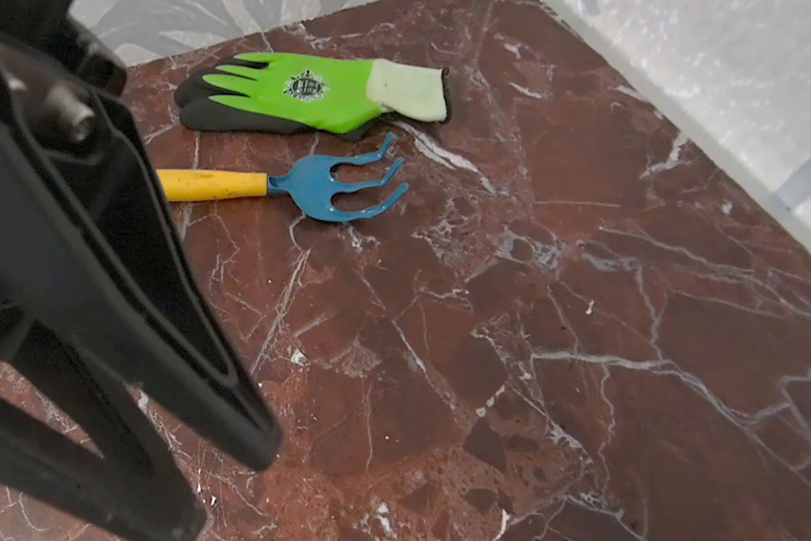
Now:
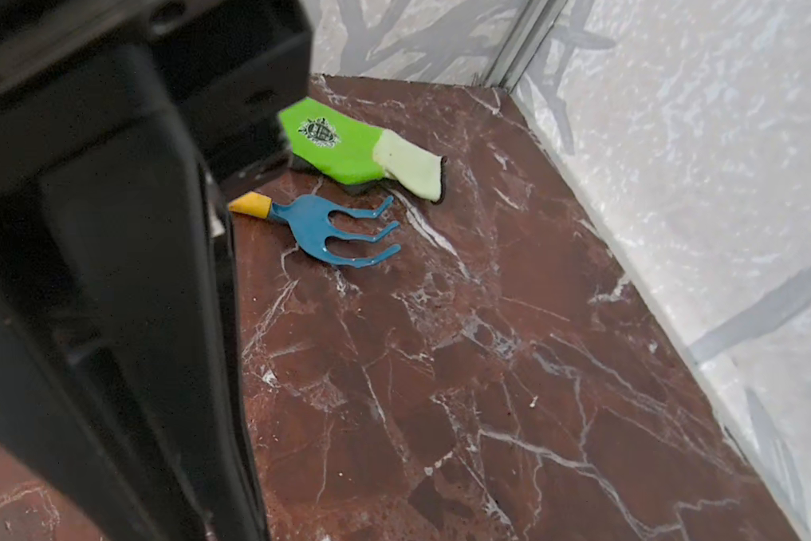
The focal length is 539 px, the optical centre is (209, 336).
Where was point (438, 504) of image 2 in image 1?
[496, 444]
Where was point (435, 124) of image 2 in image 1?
[432, 33]
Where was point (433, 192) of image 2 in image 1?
[438, 112]
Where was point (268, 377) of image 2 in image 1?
[296, 357]
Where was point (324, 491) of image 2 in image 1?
[372, 459]
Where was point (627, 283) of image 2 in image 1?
[684, 143]
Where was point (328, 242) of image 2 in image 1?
[334, 200]
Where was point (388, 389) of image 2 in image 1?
[424, 337]
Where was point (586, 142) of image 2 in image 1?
out of view
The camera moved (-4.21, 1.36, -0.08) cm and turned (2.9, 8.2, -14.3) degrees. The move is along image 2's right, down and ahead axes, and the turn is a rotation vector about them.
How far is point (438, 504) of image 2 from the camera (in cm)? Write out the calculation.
Same point in image 1: (496, 444)
Lens distortion: small, but non-square pixels can throw off triangulation
Estimated depth ≈ 35.0 cm
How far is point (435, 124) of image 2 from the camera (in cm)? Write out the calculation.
Same point in image 1: (432, 33)
Lens distortion: small, but non-square pixels can throw off triangulation
Estimated depth ≈ 58.8 cm
